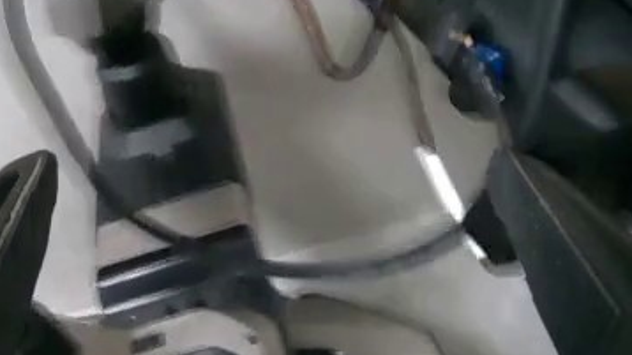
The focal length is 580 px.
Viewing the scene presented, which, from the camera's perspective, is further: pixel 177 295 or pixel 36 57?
pixel 36 57

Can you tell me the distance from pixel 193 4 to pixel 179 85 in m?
0.226

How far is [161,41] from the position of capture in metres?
0.559

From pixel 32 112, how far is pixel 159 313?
447 mm

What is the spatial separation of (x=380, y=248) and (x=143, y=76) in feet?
2.142

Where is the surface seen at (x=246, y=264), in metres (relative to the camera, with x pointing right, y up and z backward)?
(-0.058, -0.071, -0.470)

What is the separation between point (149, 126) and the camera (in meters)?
0.567

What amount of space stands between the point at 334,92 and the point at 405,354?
421 mm

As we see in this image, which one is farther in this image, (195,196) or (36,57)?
(36,57)

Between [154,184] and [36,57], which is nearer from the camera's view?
[154,184]

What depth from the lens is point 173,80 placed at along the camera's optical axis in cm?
57.1

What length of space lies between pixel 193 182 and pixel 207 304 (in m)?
0.113

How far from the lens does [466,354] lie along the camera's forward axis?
84.9cm

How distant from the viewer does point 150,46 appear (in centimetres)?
54.4

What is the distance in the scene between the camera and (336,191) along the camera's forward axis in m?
1.052

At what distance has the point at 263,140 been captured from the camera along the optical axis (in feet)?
3.087

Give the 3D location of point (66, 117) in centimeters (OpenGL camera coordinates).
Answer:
(-34.5, 8.3, -75.9)

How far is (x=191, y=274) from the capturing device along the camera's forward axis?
1.527 feet

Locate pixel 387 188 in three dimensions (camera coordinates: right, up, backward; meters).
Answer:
(0.122, -0.019, -1.064)

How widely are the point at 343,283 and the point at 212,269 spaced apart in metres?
0.570

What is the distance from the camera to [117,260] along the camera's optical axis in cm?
46.7
